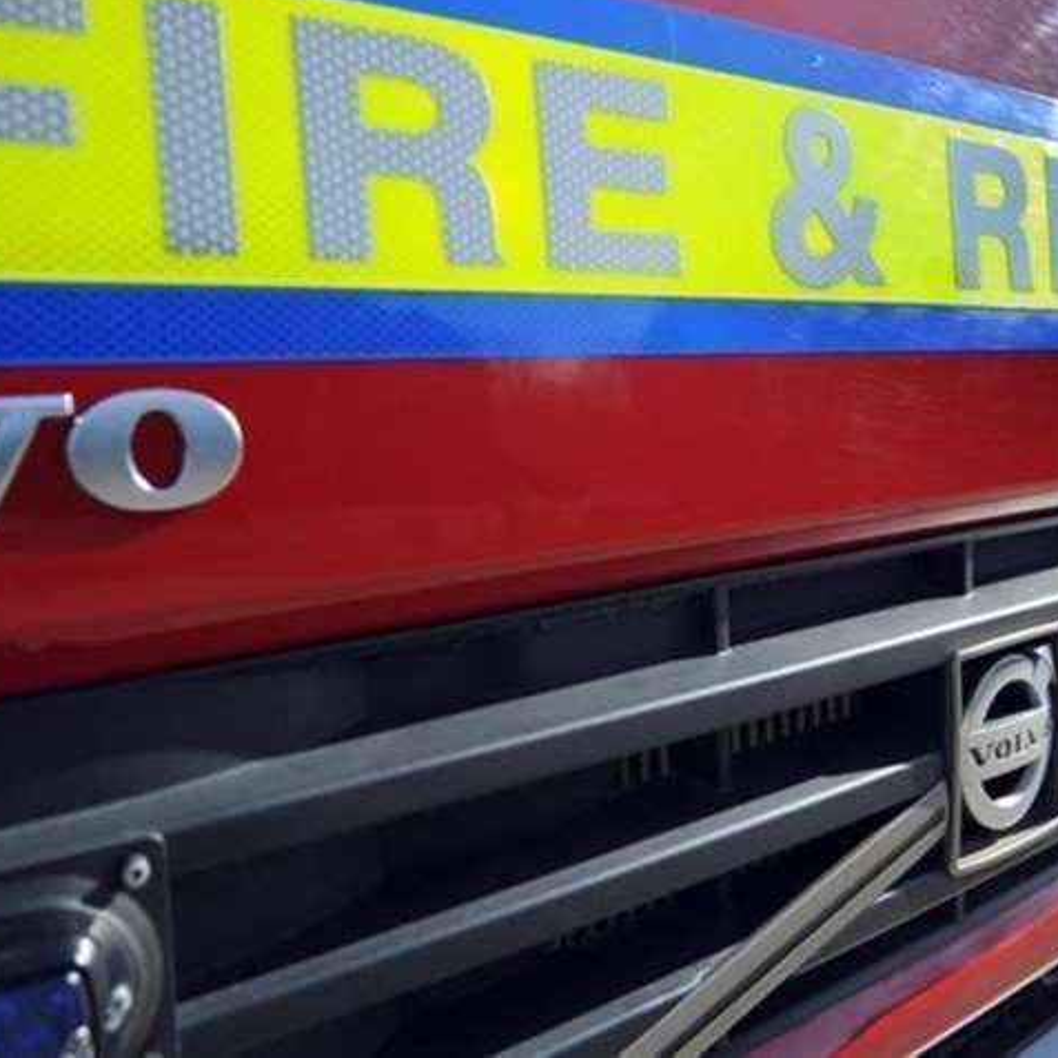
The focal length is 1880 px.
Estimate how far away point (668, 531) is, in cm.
91.4
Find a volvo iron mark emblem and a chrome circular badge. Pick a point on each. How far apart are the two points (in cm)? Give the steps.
Volvo iron mark emblem: at (1008, 744), depth ≈ 108.7 cm
Chrome circular badge: at (1008, 739), depth ≈ 108.6 cm
Gap in the image plane ≈ 0.3 cm
Depth gap = 108.7 - 108.6 = 0.1 cm
Total distance = √(gap in the image plane² + depth gap²) = √(0.3² + 0.1²) = 0.3 cm
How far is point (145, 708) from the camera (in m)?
0.79
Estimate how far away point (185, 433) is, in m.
0.76
